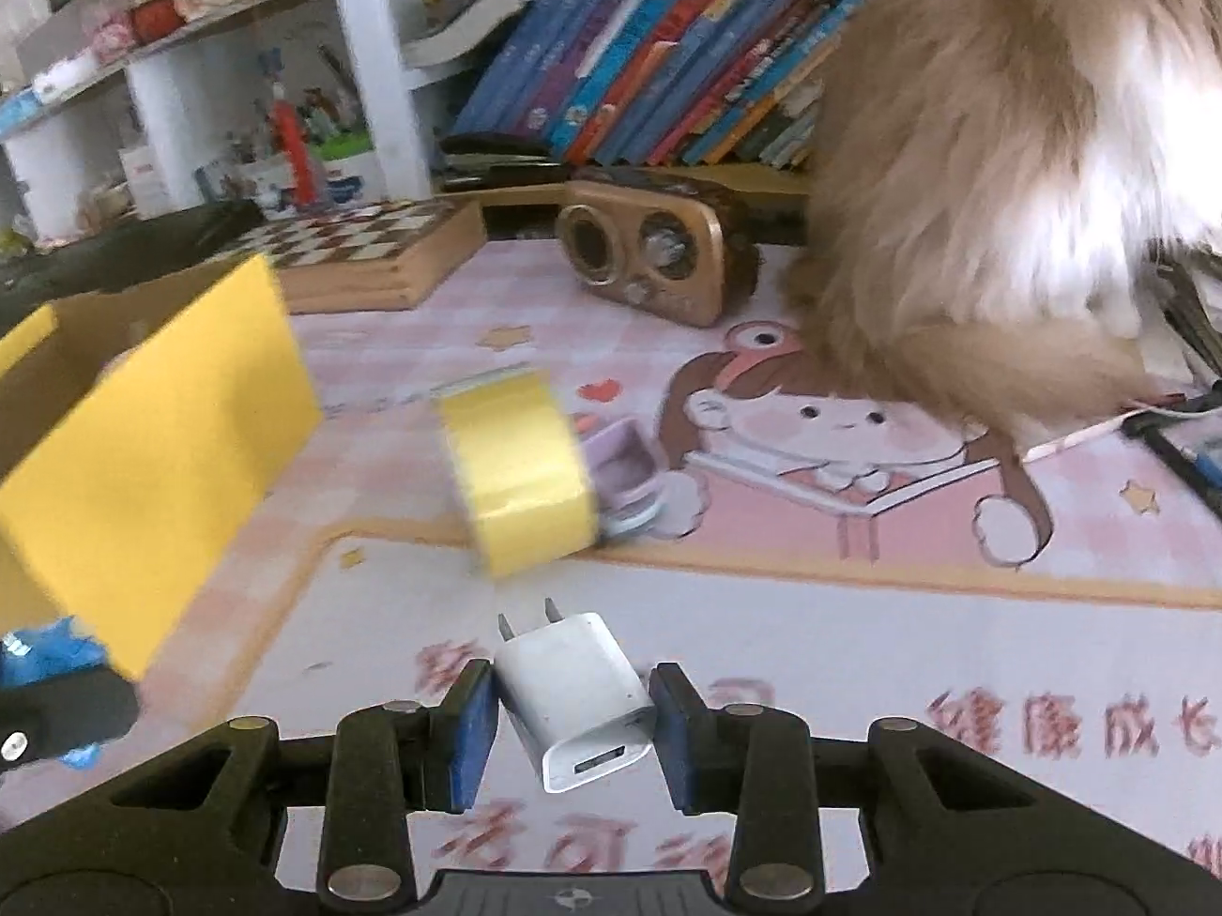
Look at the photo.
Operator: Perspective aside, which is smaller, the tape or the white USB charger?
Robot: the white USB charger
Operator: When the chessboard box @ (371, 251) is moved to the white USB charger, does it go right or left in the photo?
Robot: right
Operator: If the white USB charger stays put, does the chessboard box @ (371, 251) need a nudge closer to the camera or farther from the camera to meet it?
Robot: closer
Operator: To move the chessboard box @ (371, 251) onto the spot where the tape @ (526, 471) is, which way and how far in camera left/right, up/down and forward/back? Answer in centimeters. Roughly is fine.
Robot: right 14 cm, down 19 cm, back 27 cm
